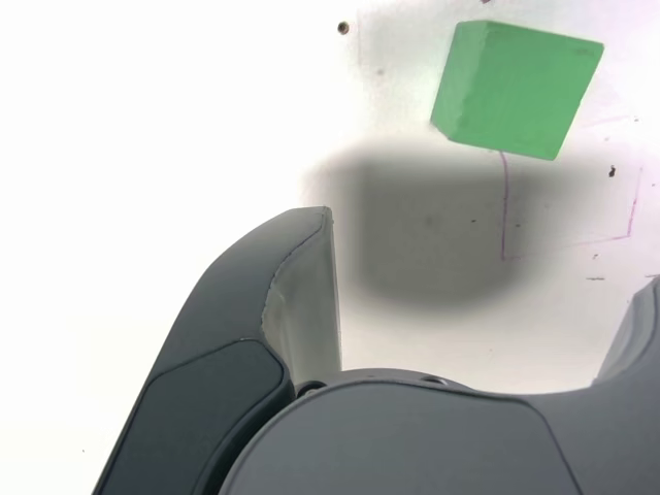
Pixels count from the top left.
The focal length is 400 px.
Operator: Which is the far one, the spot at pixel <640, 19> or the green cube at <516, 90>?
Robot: The spot at pixel <640, 19>
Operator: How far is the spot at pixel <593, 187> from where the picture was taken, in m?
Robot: Roughly 0.191 metres
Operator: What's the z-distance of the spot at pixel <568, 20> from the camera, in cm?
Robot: Roughly 16.0 centimetres
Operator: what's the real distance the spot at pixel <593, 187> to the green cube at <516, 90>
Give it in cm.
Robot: Roughly 8.8 centimetres
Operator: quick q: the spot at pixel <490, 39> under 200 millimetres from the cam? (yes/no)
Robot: Yes
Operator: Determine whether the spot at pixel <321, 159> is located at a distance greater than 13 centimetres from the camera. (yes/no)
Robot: Yes
